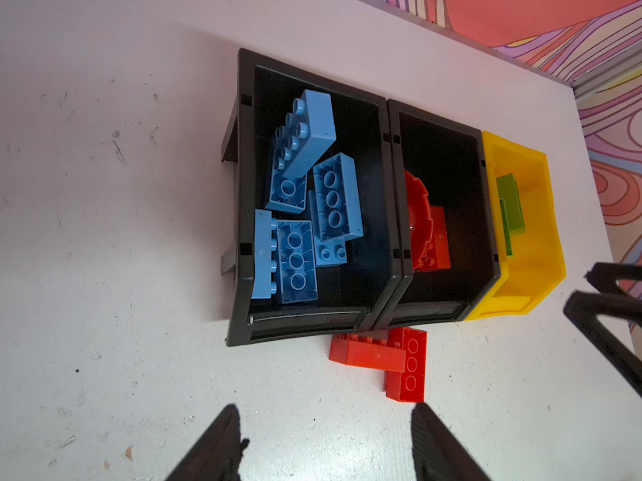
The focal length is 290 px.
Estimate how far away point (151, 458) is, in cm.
19.8
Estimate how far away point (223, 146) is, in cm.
24.6
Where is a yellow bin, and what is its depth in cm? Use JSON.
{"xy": [534, 268], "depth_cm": 36.2}
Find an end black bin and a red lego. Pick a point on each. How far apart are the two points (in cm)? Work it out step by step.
End black bin: pixel (357, 286), depth ≈ 25.5 cm
Red lego: pixel (363, 352), depth ≈ 25.5 cm
Difference in the image plane ≈ 5.4 cm
Depth difference = 25.5 − 25.5 = 0.0 cm
Distance = √(difference in the image plane² + depth difference²) = √(5.4² + 0.0²) = 5.4 cm
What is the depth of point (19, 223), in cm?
18.6
